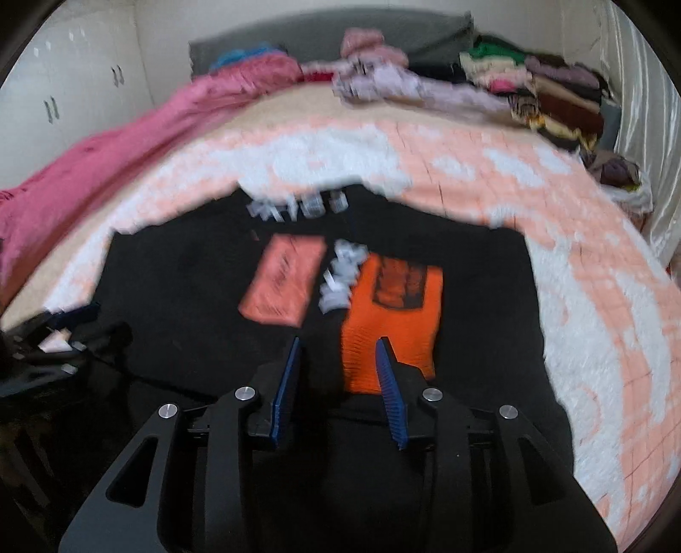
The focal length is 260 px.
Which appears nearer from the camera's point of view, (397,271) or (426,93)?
(397,271)

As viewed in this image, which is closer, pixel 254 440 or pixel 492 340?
pixel 254 440

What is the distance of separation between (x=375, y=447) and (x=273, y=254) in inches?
5.60

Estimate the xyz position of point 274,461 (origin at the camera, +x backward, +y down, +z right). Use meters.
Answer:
(-0.103, 0.089, -0.032)

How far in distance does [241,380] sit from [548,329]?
201mm

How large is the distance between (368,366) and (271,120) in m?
0.675

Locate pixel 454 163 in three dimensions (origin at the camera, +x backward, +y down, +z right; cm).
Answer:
(-32.1, -16.7, 16.6)

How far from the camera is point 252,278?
175 millimetres

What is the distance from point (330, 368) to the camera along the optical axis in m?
0.122

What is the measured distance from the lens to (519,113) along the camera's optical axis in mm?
919

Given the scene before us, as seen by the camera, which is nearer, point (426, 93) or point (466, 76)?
point (426, 93)

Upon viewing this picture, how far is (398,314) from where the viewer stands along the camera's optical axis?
0.458 ft

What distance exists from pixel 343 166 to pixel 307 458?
0.313 metres

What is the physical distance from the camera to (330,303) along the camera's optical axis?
0.496 ft

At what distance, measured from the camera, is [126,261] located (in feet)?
0.599

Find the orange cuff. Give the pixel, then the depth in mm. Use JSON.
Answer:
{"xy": [392, 323], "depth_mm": 137}

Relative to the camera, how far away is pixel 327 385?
119mm

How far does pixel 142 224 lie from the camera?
275mm
